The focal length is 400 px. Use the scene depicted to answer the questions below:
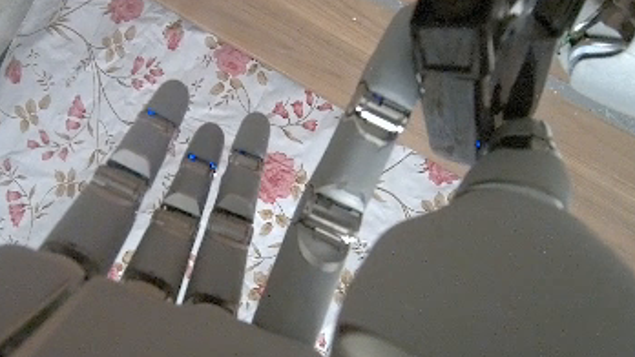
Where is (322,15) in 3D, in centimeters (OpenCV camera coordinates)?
(0.0, -17.1, 48.7)

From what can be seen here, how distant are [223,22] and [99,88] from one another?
9.37 inches

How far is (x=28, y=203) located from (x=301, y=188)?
45.6cm

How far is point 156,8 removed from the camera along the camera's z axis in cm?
67.5

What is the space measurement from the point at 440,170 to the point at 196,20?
446mm

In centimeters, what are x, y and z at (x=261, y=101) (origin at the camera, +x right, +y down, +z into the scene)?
(-9.6, -11.6, 66.9)

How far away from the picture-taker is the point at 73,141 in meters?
0.627

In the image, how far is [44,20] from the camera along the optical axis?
0.645 meters

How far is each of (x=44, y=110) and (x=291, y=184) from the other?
0.431m

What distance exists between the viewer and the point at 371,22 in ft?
1.502

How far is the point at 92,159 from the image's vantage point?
62.7cm

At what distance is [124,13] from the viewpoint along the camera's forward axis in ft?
2.187

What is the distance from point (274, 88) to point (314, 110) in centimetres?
7.4

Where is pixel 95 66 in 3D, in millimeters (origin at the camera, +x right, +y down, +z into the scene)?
(-377, -177, 648)

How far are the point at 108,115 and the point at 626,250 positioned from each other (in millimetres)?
780

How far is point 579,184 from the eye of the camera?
21.15 inches

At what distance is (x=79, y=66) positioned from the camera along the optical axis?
64.3 cm

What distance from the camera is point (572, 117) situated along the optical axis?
441 millimetres
